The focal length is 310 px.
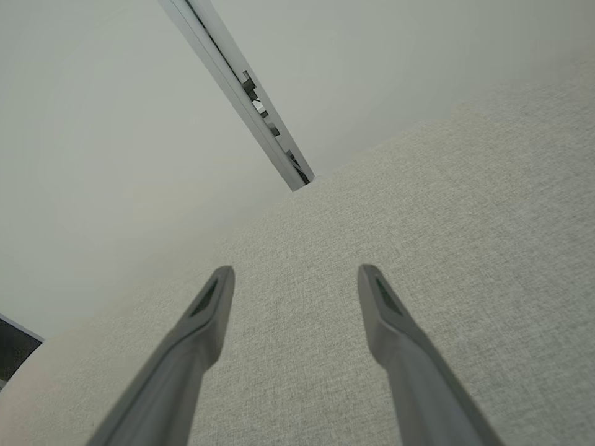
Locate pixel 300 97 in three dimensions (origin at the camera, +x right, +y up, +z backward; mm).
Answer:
(5, 255, -641)

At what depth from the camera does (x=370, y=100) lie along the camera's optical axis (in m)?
0.646

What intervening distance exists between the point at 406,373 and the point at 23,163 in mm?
882

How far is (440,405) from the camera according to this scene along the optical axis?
0.059 metres

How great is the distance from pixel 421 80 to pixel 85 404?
74.1 cm

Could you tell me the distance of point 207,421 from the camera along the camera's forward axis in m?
0.199

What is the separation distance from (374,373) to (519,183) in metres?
0.173

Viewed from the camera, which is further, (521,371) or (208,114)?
(208,114)

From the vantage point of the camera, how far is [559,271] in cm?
16.3

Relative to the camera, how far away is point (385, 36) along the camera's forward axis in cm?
58.9

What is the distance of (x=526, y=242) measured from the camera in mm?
185

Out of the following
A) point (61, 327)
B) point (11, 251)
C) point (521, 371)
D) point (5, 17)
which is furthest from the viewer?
point (61, 327)

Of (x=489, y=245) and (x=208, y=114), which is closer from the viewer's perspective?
(x=489, y=245)

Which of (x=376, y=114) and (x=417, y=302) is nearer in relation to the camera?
(x=417, y=302)

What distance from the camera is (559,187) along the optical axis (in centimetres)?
20.4

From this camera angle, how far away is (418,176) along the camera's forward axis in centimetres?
29.3

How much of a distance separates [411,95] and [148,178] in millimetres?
595

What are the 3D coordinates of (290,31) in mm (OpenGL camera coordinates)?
(-14, 350, -581)

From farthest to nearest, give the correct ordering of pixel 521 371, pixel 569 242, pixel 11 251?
pixel 11 251, pixel 569 242, pixel 521 371

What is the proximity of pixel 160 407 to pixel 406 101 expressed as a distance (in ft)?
2.303

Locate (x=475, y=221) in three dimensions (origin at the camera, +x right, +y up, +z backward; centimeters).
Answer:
(12.5, 0.1, -21.7)

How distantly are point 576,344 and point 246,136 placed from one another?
633mm

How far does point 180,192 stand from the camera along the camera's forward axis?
0.718 meters
